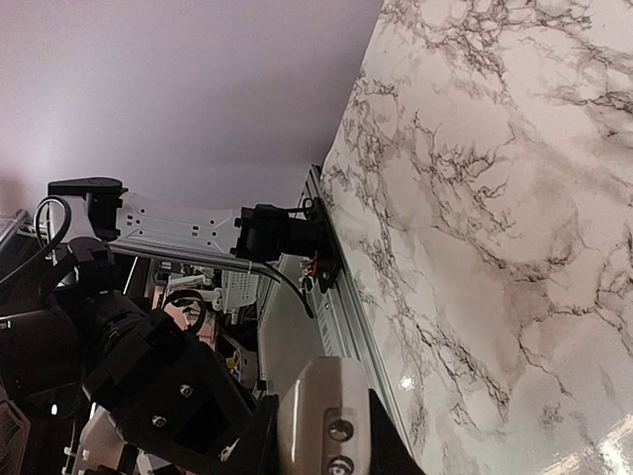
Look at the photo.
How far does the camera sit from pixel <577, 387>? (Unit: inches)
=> It's 5.4 in away.
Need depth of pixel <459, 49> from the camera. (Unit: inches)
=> 11.2 in, roughly.
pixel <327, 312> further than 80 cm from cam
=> No
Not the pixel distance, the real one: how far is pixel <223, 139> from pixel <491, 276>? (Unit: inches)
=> The distance is about 22.8 in.
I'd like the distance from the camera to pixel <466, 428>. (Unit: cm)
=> Somewhere near 20.8 cm.
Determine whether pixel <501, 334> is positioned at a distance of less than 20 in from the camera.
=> Yes
